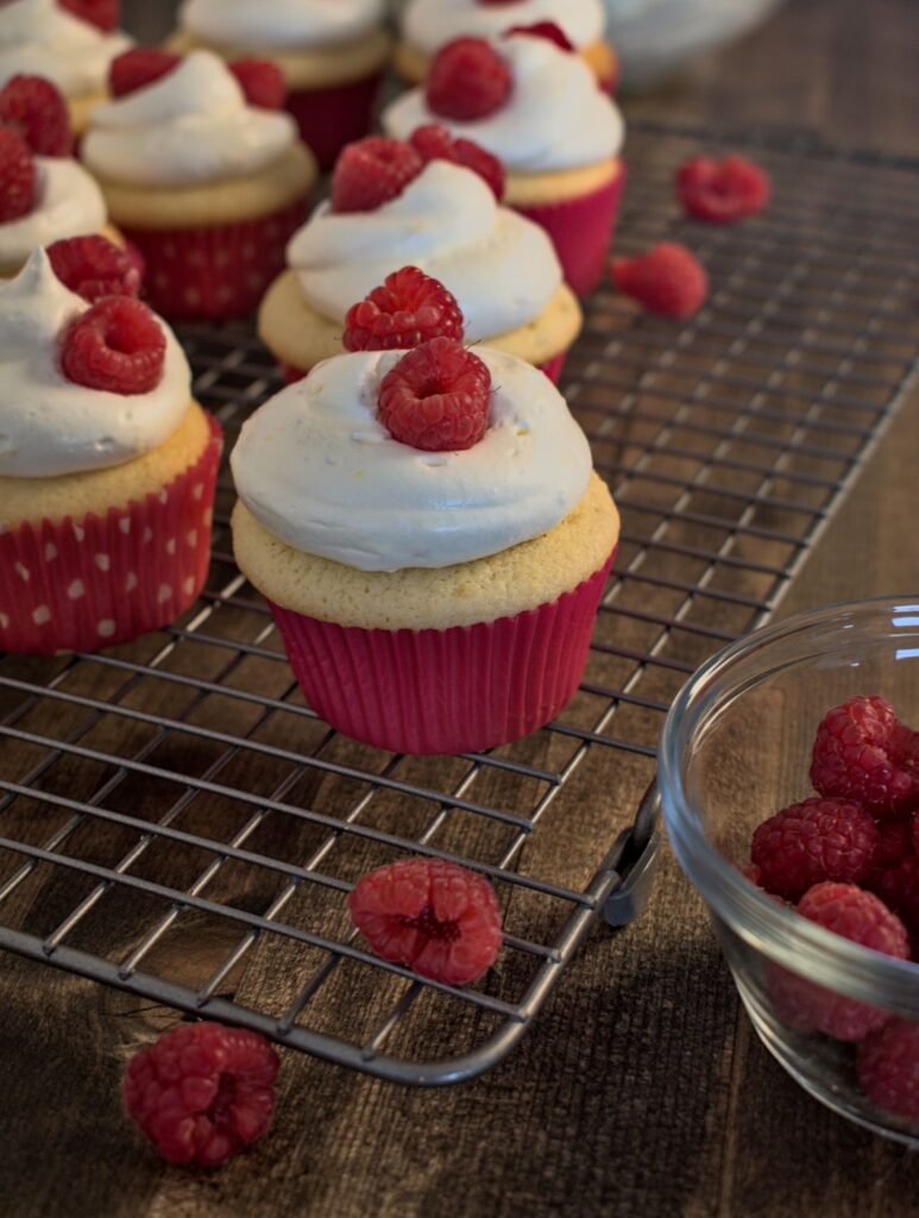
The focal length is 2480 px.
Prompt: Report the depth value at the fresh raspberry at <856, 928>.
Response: 15.0 in

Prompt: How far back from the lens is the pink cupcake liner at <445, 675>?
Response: 18.1 in

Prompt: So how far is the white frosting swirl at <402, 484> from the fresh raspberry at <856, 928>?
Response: 4.4 in

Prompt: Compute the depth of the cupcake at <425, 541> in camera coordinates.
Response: 17.1 in

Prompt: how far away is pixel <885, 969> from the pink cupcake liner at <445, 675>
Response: 4.7 in

